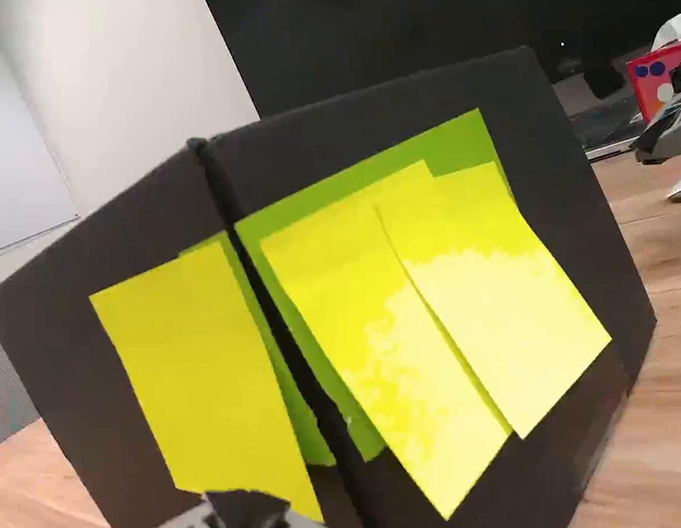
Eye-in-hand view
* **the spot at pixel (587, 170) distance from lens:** 28.0 cm.
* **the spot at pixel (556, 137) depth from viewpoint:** 26.4 cm.
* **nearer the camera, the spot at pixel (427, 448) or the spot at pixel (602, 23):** The spot at pixel (427, 448).
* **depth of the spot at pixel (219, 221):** 12.6 cm.
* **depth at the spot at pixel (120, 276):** 16.2 cm.
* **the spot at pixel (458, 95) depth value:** 20.9 cm.
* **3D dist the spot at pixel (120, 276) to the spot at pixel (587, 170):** 22.4 cm.
